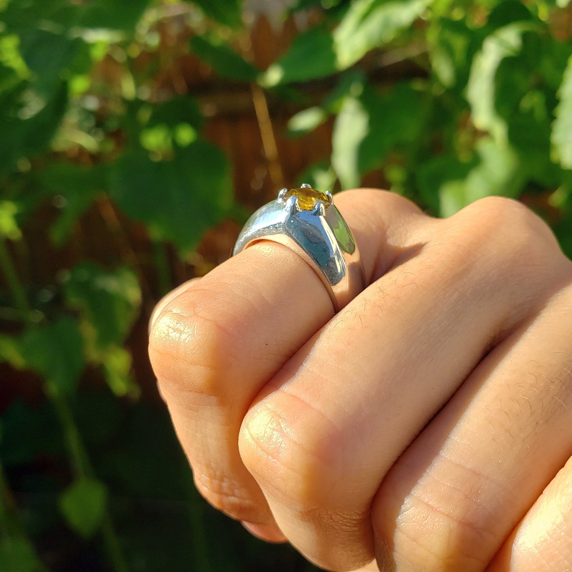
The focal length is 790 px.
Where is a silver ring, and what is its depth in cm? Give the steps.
Pixel: (311, 239)
Endpoints: (267, 204), (363, 282)
Size in the image = √((363 - 267)² + (282 - 204)²) = 124 px
True size ≈ 2.1 cm
Depth = focal length · true size / size in the image = 790 · 2.1 / 124 = 13.4 cm
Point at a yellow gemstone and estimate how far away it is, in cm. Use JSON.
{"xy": [307, 197], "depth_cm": 13.6}
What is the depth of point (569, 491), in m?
0.110
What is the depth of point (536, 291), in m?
0.131
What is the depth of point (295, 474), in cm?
11.4
